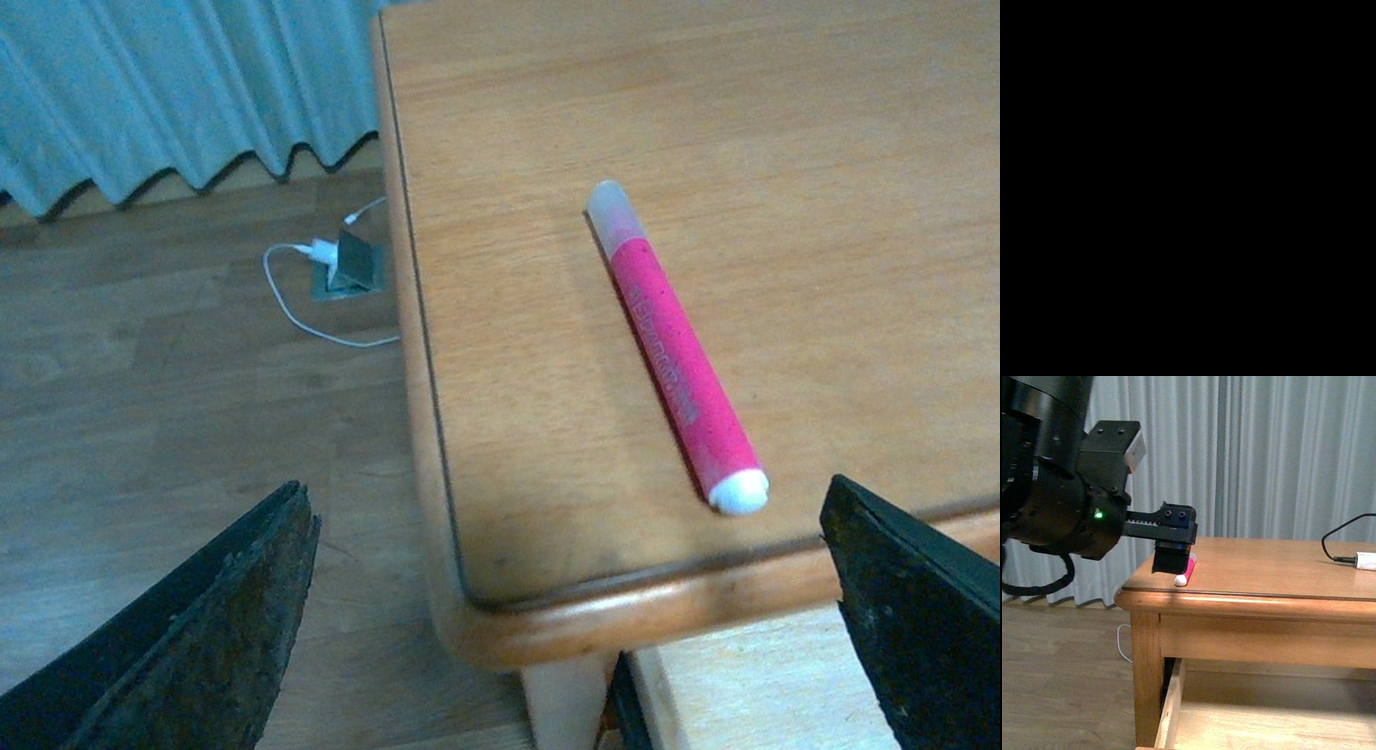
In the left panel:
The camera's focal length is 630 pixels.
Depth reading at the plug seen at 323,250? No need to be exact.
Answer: Its depth is about 1014 mm.
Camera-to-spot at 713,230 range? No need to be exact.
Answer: About 235 mm.
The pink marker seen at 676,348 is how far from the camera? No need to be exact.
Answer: About 182 mm from the camera.
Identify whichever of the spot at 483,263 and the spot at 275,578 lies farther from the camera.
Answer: The spot at 483,263 is deeper.
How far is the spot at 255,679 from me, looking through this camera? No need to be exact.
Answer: Estimated at 85 mm.
